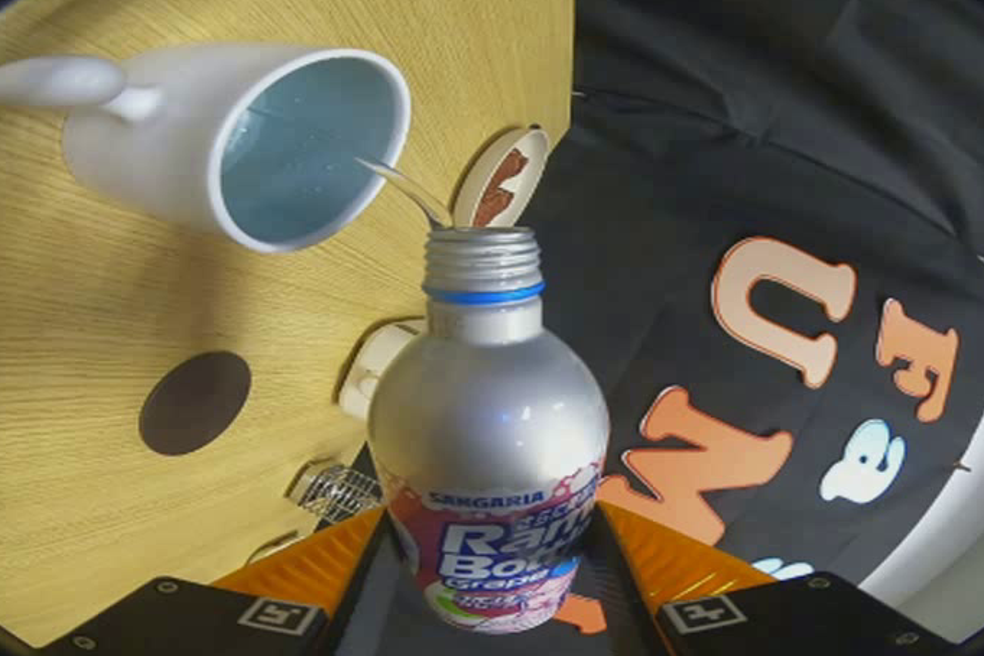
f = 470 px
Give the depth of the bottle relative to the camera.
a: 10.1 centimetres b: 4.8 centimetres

a

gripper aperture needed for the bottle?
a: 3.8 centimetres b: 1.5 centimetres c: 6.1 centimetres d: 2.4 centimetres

c

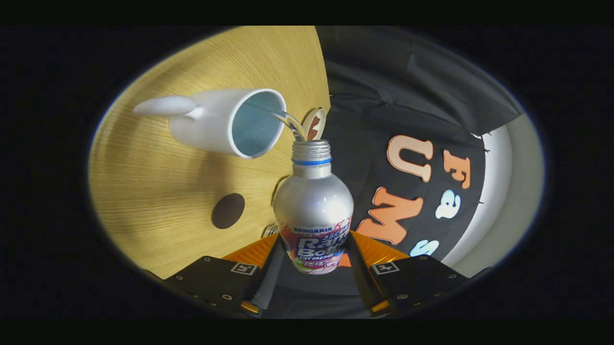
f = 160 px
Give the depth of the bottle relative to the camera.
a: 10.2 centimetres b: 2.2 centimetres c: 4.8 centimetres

a

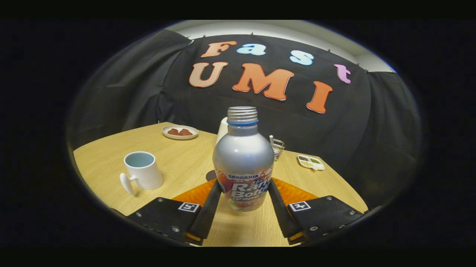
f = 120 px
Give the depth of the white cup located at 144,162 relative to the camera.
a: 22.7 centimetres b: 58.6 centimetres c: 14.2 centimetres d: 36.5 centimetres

a

